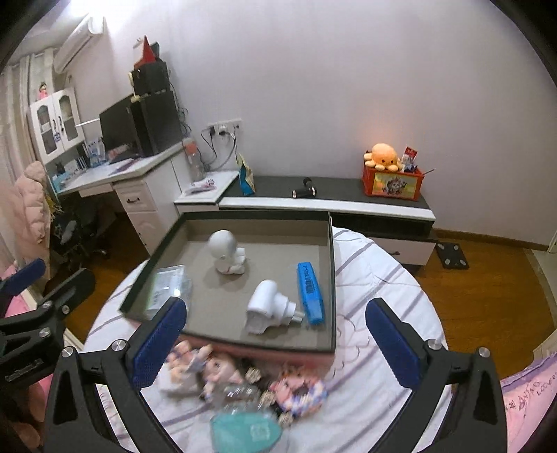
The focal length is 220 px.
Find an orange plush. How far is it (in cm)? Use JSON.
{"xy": [382, 158], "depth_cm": 92.7}
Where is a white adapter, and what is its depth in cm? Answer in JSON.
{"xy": [269, 307], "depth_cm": 22.9}
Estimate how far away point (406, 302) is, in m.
0.26
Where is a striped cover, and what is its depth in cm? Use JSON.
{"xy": [366, 397], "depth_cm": 17.3}
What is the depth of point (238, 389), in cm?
18.2
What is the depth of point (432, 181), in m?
1.09
